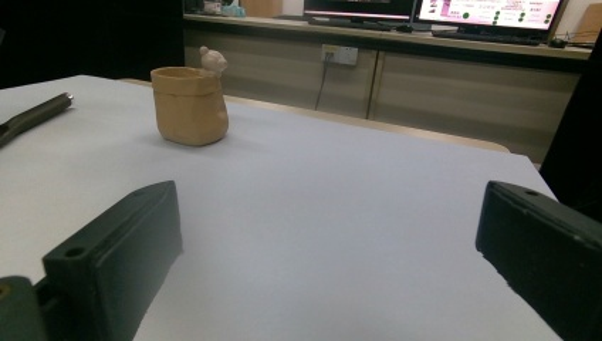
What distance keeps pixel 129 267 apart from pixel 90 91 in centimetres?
58.9

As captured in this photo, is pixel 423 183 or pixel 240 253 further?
pixel 423 183

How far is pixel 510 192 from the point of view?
0.08m

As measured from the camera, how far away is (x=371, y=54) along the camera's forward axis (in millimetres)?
1429

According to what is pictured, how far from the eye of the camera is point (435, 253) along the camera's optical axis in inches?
8.77

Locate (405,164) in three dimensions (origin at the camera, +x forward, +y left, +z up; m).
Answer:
(0.351, -0.119, 0.006)

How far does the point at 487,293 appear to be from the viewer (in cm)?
19.4

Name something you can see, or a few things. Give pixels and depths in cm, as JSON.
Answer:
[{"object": "knife handle", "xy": [36, 112], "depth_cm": 38.3}, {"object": "cup", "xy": [189, 107], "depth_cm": 33.8}]

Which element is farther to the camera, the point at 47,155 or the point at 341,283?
the point at 47,155

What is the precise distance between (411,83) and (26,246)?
4.869ft

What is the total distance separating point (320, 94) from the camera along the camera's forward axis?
1.59 metres

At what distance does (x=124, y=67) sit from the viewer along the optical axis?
1223 mm

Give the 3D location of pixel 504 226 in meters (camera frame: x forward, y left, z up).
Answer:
(0.078, -0.052, -0.014)

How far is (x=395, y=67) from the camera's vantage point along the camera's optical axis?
4.687 feet

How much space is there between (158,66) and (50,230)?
1312 millimetres

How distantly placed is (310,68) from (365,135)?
1.21m

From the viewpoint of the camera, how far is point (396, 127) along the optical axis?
0.53 m

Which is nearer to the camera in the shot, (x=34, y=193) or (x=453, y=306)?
(x=453, y=306)
